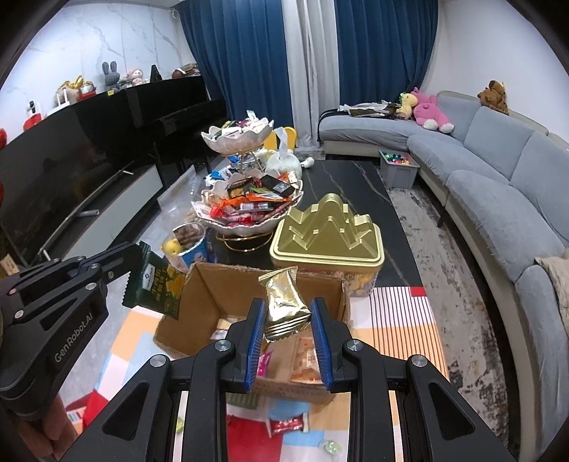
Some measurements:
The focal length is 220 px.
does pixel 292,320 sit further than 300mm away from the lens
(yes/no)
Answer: No.
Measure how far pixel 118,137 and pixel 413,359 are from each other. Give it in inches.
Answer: 82.3in.
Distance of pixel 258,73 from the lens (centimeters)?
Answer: 186.1cm.
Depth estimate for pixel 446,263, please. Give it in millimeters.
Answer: 933mm.
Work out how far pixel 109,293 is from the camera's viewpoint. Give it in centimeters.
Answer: 99.1cm.
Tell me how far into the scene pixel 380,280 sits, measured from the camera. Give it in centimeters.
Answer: 44.9cm.
